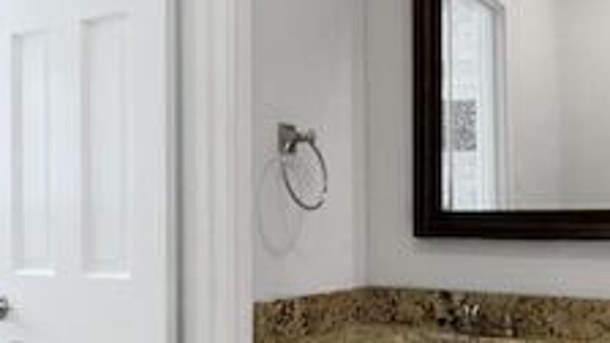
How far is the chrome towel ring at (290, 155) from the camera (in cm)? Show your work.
Edge pixels: (295, 124), (308, 212)
Physical size ≈ 21.8 cm
Size in pixels = sqrt((308 - 295)^2 + (212 - 124)^2) = 89 px
Focal length ≈ 780 px
Depth = focal length * physical size / size in pixels = 780 * 21.8 / 89 = 191.1 cm
